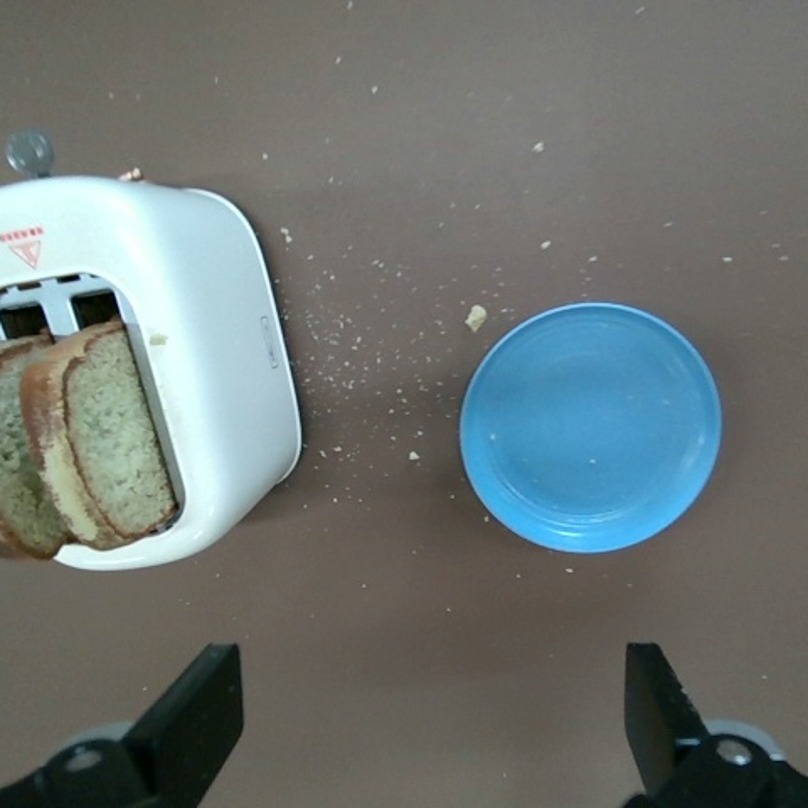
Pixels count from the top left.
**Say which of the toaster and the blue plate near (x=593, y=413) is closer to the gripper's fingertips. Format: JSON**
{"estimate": "toaster"}

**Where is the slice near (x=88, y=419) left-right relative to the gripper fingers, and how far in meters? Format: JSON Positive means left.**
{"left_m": 0.175}

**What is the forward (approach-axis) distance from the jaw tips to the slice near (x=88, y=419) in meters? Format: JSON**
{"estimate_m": 0.148}

